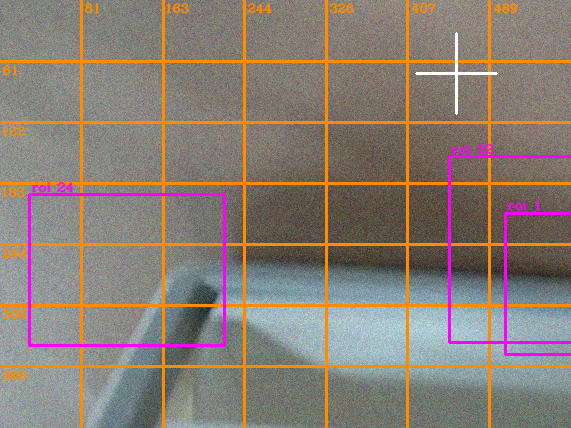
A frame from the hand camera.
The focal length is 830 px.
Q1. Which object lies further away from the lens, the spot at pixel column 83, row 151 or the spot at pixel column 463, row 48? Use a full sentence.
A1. Ranking the spot at pixel column 83, row 151 and the spot at pixel column 463, row 48 by depth, the farther comes out as the spot at pixel column 83, row 151.

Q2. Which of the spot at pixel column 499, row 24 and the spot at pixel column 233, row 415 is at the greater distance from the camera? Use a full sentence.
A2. Comparing the spot at pixel column 233, row 415 and the spot at pixel column 499, row 24, the more distant object is the spot at pixel column 233, row 415.

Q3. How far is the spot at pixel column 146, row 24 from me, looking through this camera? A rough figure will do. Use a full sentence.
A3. From the lens, the spot at pixel column 146, row 24 is about 12 inches away.

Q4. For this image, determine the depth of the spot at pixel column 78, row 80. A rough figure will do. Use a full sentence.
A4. The spot at pixel column 78, row 80 is at a depth of 13 inches.

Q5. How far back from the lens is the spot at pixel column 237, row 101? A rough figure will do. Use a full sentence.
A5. In camera coordinates, the spot at pixel column 237, row 101 has a depth of 12 inches.

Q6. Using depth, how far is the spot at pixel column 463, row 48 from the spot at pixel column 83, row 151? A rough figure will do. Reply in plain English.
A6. Straight-line distance, the spot at pixel column 463, row 48 to the spot at pixel column 83, row 151: 6 inches.

